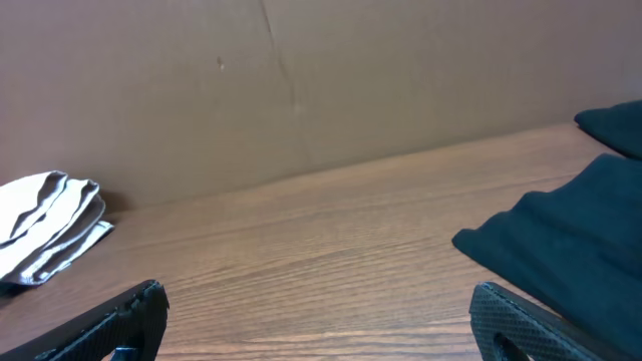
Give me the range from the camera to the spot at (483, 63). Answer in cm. Approximately 53.8 centimetres
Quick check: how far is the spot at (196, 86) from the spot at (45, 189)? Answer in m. Approximately 0.362 metres
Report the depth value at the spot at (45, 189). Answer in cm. Approximately 62.4 centimetres
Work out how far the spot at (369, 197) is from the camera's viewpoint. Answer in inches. Approximately 20.2 inches
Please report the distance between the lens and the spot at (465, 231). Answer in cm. Approximately 37.3 centimetres
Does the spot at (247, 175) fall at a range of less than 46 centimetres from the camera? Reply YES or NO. NO
